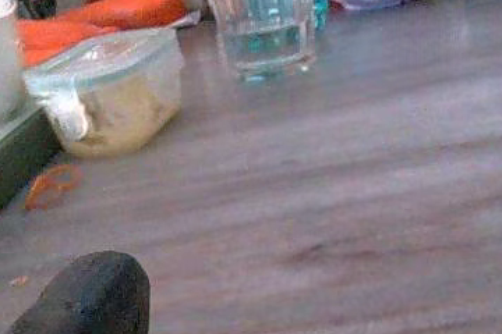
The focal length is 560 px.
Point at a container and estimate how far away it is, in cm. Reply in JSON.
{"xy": [108, 92], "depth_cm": 27.2}
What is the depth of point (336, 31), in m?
0.445
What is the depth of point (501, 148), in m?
0.235
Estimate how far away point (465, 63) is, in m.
0.333
